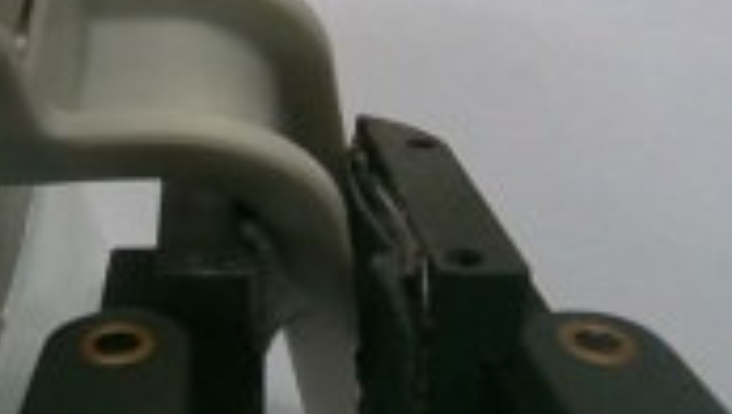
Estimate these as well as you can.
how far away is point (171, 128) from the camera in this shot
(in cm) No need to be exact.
8 centimetres
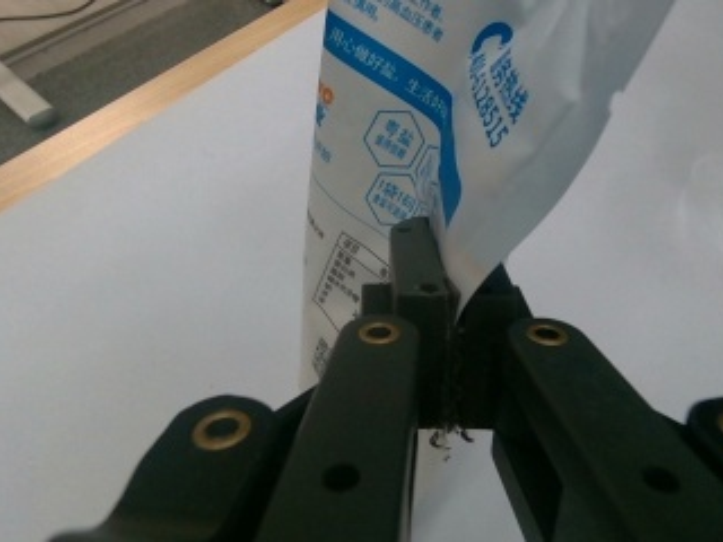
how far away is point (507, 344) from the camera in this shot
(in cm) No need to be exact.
8 centimetres
